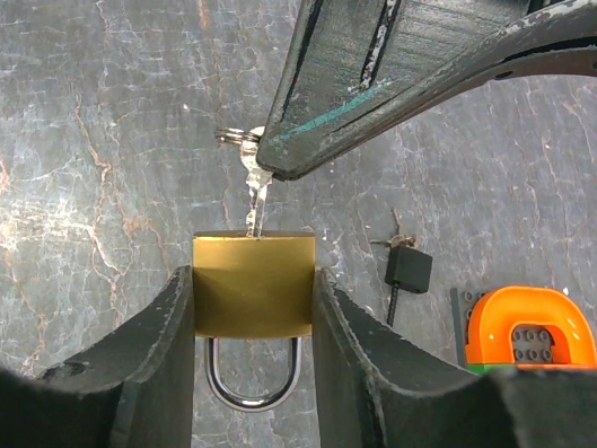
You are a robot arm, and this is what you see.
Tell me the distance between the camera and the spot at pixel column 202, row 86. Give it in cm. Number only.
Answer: 39.1
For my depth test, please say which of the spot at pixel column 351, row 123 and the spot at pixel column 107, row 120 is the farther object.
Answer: spot at pixel column 107, row 120
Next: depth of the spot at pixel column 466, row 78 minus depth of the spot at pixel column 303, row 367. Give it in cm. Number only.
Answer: -21.7
